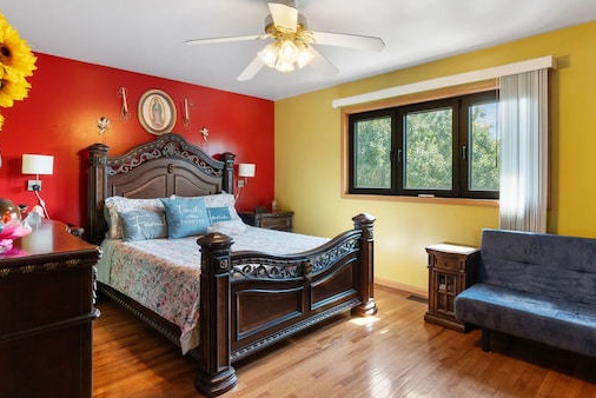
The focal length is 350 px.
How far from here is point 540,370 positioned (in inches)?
92.1

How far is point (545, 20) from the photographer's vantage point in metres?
2.60

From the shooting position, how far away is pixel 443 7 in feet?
7.88

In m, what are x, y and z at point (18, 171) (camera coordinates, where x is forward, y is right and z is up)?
(3.30, -2.60, 0.26)

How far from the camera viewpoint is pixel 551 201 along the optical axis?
2887 mm

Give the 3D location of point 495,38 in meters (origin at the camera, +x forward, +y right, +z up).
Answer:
(2.94, 1.71, 1.39)

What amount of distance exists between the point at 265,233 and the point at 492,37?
2855 millimetres

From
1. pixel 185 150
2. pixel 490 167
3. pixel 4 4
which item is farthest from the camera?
pixel 185 150

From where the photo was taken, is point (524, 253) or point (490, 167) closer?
point (524, 253)

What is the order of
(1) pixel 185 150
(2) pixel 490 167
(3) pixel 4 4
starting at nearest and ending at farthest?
(3) pixel 4 4, (2) pixel 490 167, (1) pixel 185 150

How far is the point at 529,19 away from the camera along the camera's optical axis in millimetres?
2577

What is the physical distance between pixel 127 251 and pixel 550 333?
10.5ft

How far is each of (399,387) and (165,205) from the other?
268 centimetres

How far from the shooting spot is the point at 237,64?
3.60 meters

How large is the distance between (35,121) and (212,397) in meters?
3.04

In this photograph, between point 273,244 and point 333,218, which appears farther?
point 333,218

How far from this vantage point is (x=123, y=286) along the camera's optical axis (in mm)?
3023

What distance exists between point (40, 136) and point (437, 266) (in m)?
3.90

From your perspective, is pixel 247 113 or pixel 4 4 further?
pixel 247 113

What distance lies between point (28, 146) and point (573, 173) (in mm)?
4798

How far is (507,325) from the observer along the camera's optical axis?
2.42m

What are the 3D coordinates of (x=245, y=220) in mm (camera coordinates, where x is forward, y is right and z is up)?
(4667, -690, -283)

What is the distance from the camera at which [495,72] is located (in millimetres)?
3068
